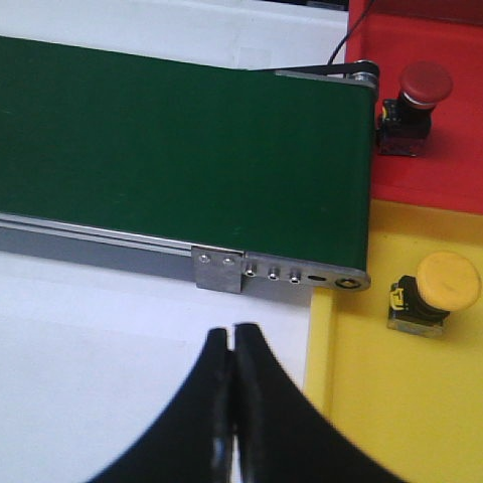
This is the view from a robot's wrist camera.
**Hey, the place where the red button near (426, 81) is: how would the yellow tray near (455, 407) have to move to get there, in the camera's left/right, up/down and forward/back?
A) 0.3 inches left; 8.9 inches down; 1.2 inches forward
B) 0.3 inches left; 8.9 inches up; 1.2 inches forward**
B

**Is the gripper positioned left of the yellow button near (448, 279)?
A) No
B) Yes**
B

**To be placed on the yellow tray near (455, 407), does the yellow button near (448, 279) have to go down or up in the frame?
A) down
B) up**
A

